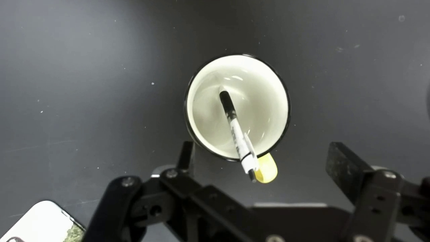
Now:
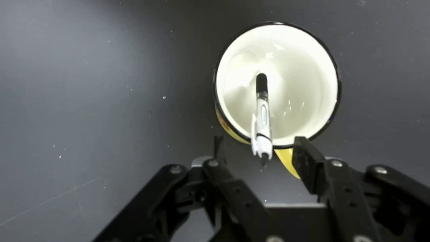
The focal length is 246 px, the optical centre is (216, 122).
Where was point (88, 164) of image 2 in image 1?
[67, 125]
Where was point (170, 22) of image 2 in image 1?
[175, 19]
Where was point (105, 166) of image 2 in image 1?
[82, 131]
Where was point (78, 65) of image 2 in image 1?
[80, 33]
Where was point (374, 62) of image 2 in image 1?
[337, 101]
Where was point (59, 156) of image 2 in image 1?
[41, 111]
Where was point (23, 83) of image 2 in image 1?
[23, 35]
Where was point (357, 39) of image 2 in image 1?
[328, 78]
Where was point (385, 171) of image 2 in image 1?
on the gripper
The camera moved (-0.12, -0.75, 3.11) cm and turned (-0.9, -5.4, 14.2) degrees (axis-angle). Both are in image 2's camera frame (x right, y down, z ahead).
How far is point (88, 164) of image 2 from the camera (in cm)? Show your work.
In image 1: (67, 125)
Lens distortion: small
With the camera's turn undone = (67, 125) rotated by (0.9, 5.4, -14.2) degrees = (101, 153)
Disparity in x = 101 - 88 = 13 px
Pixels from centre = 101 - 216 = -115 px
Depth = (focal length * move right - pixels from centre * move ahead) / disparity = (246 * (-0.12) - (-115) * 3.11) / 13 = (-29.52 - (-357.65)) / 13 = 328.13 / 13 = 25.2 cm
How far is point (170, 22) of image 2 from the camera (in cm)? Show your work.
In image 1: (175, 19)
Lens distortion: small
With the camera's turn undone = (175, 19) rotated by (0.9, 5.4, -14.2) degrees = (174, 26)
Disparity in x = 174 - 170 = 4 px, too small to triangulate
Depth by eye ≈ 27.3 cm
